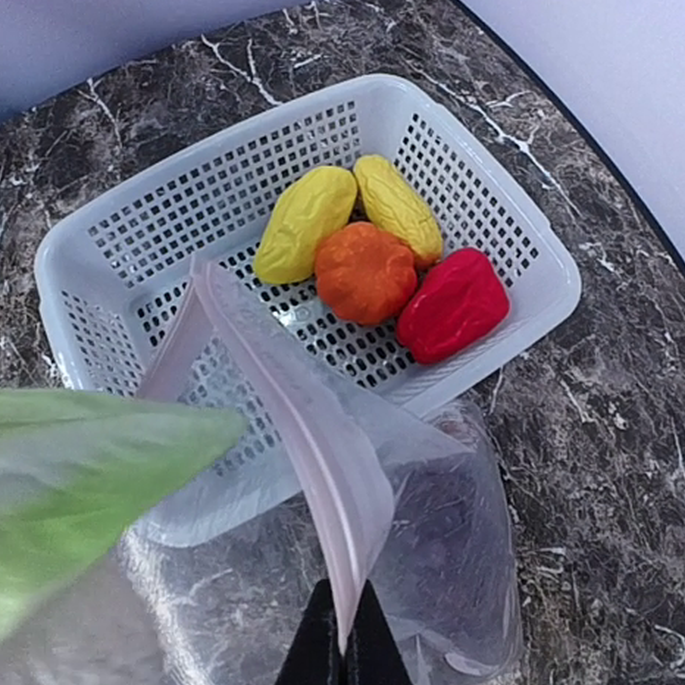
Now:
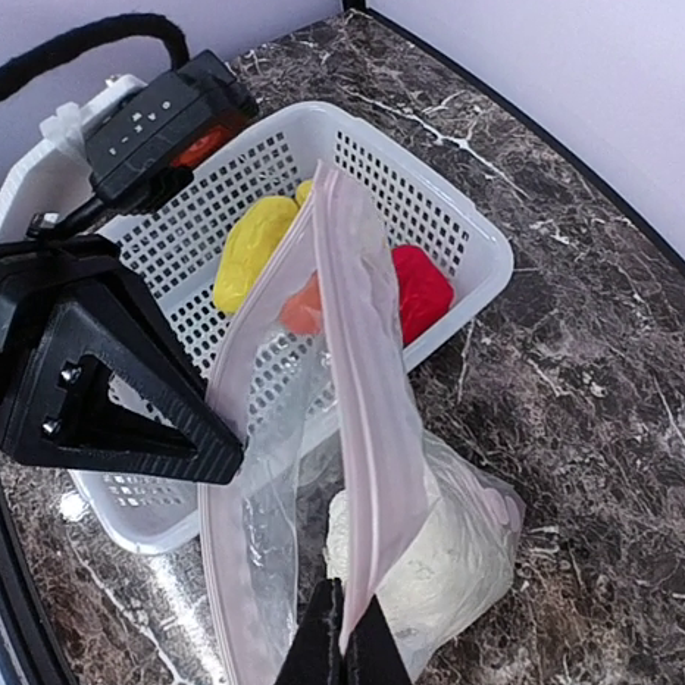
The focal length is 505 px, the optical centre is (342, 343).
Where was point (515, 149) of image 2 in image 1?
[573, 163]
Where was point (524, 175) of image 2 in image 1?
[579, 192]
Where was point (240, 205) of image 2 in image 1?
[295, 168]
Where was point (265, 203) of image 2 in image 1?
[324, 173]
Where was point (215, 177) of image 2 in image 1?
[276, 135]
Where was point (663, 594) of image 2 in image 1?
[647, 624]
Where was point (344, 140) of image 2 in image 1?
[419, 124]
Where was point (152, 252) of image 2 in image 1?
[194, 204]
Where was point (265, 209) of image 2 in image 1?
[324, 179]
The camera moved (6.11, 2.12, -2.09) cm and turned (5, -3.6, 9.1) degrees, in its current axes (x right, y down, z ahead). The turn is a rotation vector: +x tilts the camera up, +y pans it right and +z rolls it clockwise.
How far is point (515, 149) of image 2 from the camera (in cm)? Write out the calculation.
Same point in image 1: (573, 163)
Lens distortion: too large to triangulate
Estimated depth ~ 52.0 cm
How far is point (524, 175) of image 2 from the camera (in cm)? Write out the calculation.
Same point in image 1: (579, 192)
Lens distortion: too large to triangulate
Estimated depth ~ 50.2 cm
